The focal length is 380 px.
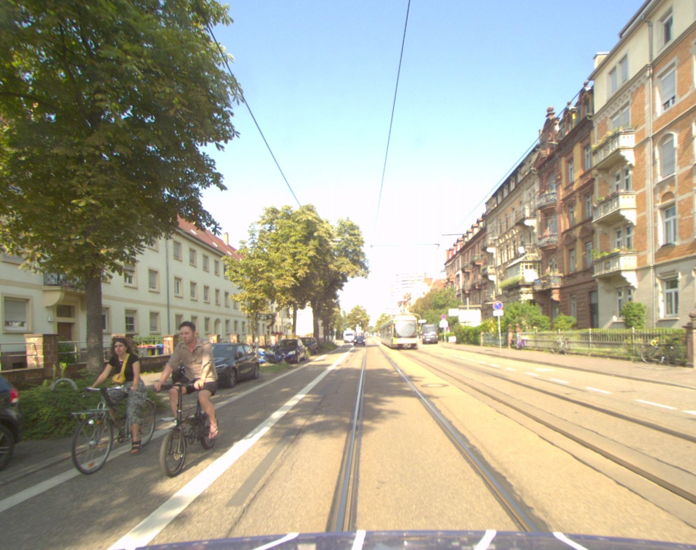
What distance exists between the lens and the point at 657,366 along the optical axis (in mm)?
13434

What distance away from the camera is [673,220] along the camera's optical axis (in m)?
21.5

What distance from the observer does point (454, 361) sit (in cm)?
1968

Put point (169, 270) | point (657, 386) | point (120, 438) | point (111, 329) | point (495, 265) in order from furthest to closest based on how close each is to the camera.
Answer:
point (495, 265) > point (169, 270) > point (111, 329) > point (657, 386) > point (120, 438)

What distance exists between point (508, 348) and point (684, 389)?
63.6 ft

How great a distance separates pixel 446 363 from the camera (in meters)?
19.2

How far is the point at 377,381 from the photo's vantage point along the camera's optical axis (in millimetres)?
12624

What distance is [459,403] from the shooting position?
8.30 metres

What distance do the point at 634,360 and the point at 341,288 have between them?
31852 mm

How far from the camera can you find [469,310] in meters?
43.2

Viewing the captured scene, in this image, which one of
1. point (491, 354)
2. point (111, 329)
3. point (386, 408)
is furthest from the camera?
point (491, 354)

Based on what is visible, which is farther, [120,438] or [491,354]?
[491,354]

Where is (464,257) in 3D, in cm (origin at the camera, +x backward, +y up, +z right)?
(-6774, 272, 2040)

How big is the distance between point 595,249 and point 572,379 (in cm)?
1797

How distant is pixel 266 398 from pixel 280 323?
2217 inches

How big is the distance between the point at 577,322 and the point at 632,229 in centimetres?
779

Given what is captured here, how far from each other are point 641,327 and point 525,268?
50.7 ft

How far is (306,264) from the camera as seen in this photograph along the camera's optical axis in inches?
1077

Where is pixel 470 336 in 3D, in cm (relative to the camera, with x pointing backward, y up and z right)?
(-3973, -668, 1302)

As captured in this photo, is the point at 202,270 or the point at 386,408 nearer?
the point at 386,408

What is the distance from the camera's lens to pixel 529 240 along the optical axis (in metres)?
40.0

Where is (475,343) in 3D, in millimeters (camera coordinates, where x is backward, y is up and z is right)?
(-38063, -7016, 13037)

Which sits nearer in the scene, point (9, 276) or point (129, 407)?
point (129, 407)
